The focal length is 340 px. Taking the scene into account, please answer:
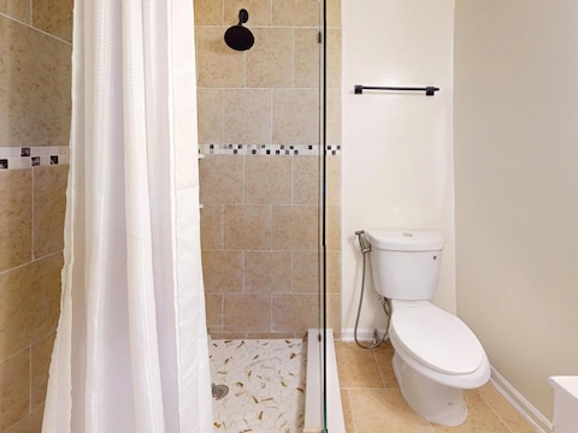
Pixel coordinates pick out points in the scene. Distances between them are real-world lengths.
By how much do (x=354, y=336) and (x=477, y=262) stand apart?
0.83m

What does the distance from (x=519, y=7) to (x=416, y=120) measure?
27.9 inches

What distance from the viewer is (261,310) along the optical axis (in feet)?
6.31

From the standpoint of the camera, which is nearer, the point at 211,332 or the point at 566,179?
the point at 566,179

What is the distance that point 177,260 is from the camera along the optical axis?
69 cm

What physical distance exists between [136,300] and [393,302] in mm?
1450

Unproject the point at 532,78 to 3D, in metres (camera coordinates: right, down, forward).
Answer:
(1.04, -0.58, 1.36)

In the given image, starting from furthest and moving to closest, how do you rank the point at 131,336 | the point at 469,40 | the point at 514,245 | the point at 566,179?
the point at 469,40
the point at 514,245
the point at 566,179
the point at 131,336

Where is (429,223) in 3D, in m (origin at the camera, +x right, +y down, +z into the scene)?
(0.86, 0.04, 2.02)

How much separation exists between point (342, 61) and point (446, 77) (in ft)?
2.07

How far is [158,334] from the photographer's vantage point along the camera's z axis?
2.31 feet

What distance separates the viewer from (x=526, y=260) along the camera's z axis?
1.40 meters

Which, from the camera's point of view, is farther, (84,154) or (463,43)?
(463,43)

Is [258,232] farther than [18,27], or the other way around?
[258,232]

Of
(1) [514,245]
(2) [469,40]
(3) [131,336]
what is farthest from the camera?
(2) [469,40]

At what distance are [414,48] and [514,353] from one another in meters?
1.72

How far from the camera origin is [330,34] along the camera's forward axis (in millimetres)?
1977

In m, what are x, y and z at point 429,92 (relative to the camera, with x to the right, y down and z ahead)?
(0.83, -0.73, 1.93)

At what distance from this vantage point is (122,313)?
2.31ft

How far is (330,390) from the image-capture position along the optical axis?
1508 millimetres

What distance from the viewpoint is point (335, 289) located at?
6.76ft

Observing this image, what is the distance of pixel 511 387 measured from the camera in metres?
1.51

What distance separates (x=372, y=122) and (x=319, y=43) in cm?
62
